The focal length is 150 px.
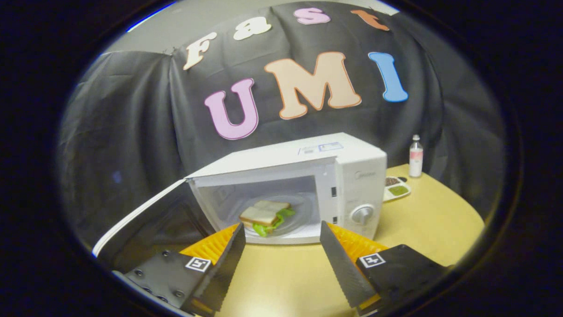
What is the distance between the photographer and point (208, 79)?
0.619 meters

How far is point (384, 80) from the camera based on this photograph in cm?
47.3

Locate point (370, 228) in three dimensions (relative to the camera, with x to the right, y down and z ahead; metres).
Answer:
(0.185, 0.163, 0.238)

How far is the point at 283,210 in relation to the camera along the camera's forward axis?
14.67 inches

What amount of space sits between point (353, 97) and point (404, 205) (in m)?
0.514

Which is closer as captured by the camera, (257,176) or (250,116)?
(257,176)

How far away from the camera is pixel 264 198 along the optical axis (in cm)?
52.9

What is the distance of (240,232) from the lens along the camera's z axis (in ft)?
0.410

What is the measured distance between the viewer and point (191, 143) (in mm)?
739

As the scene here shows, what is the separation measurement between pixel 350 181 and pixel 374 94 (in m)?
0.559

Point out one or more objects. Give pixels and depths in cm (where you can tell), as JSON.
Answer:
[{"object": "bottle", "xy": [415, 156]}, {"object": "white microwave", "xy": [354, 164], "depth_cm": 20.6}]

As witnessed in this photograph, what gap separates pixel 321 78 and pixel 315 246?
26.97 inches

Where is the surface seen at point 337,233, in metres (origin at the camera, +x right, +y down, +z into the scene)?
(0.048, 0.073, 0.106)

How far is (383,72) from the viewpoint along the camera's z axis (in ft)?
1.512

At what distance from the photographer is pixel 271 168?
0.859 ft

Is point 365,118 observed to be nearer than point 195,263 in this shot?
No

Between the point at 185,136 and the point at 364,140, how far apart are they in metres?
0.940

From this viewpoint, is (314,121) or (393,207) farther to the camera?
(314,121)
